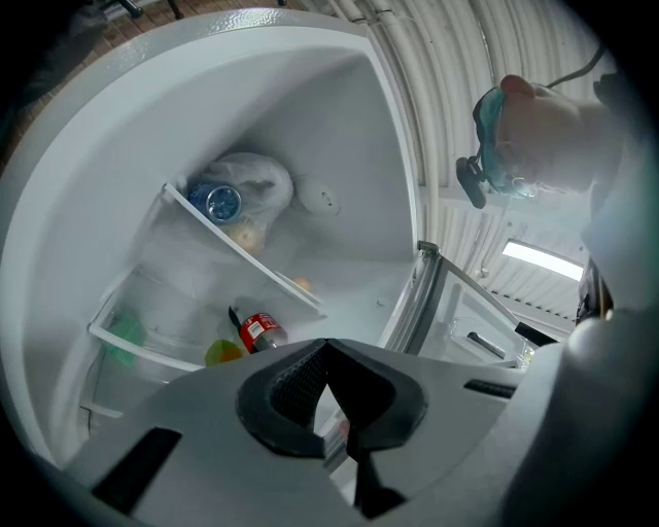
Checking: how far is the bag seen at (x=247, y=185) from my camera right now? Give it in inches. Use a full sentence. Looking through the camera, the bag seen at (x=247, y=185) is about 10.0 in away.
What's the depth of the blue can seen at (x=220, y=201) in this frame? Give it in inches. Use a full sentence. The estimated depth of the blue can seen at (x=220, y=201) from the camera is 7.9 in.
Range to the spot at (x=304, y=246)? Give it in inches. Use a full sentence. The distance from the camera to the spot at (x=304, y=246) is 23.1 in.
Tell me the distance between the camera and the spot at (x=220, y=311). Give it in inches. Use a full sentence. Measured from the camera, the spot at (x=220, y=311) is 16.7 in away.
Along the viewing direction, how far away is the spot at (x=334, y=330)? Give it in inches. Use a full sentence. In this image, the depth of the spot at (x=334, y=330) is roughly 14.1 in.
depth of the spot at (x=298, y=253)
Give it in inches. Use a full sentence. Looking through the camera, the spot at (x=298, y=253) is about 22.8 in away.
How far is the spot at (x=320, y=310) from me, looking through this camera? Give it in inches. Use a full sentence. From the lens, the spot at (x=320, y=310) is about 15.8 in away.
